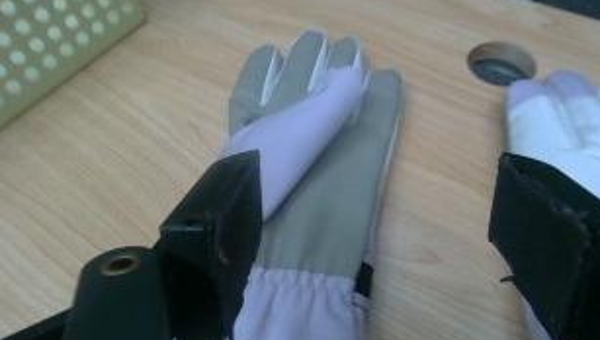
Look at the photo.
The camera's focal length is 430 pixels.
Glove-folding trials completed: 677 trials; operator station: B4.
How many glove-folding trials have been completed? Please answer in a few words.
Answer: 677 trials completed
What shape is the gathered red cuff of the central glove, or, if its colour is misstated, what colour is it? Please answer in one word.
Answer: Lavender
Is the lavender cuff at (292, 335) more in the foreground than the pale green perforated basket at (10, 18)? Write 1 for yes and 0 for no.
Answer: 1
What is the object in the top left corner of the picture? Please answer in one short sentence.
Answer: It appears to be a pale green basket with round perforations.
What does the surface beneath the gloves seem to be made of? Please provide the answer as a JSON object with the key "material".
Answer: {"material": "wood or wood-effect laminate"}
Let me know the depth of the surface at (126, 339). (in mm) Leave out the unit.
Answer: 54
